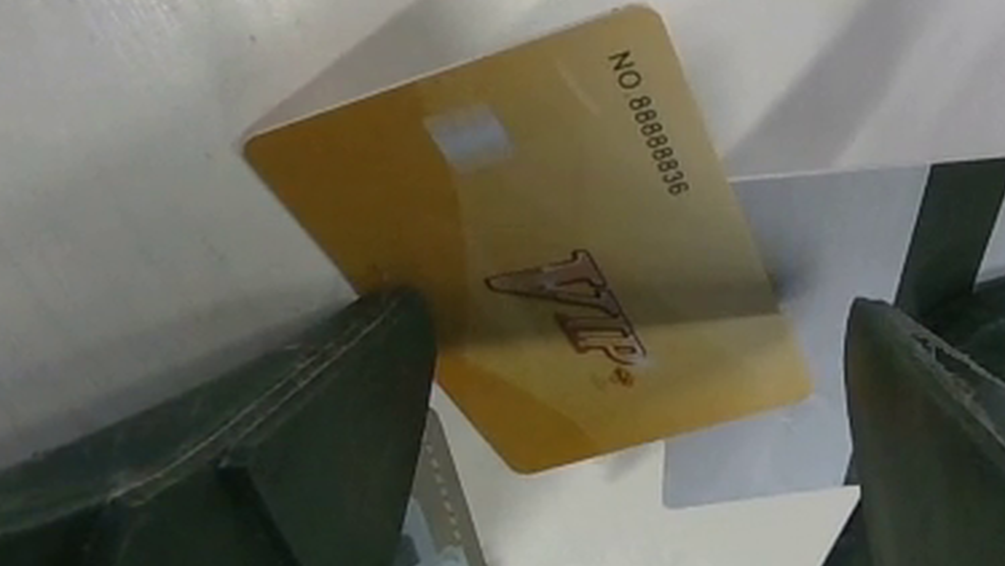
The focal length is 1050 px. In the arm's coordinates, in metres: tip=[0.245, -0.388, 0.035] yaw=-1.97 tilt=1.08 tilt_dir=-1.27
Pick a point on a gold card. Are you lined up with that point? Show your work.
Gold card: at (550, 245)
Spot straight below the gripper: (622, 309)
Offset right in the picture ≈ -0.009 m
Offset up in the picture ≈ 0.011 m
Picture right, in the arm's axes = (cos(yaw), sin(yaw)) = (cos(-1.97), sin(-1.97)) = (-0.389, -0.921)
Picture up, in the arm's axes = (-sin(yaw), cos(yaw)) = (0.921, -0.389)
Move = offset right · picture right + offset up · picture up = -0.009 · (-0.389, -0.921) + 0.011 · (0.921, -0.389) = (0.014, 0.004) m
New position = tip + move = (0.245, -0.388) + (0.014, 0.004) = (0.259, -0.384) m
Distance to move = √(0.014² + 0.004²) = 0.015 m
Lined up (within 0.02 m)? 0.015 < 0.02, so yes
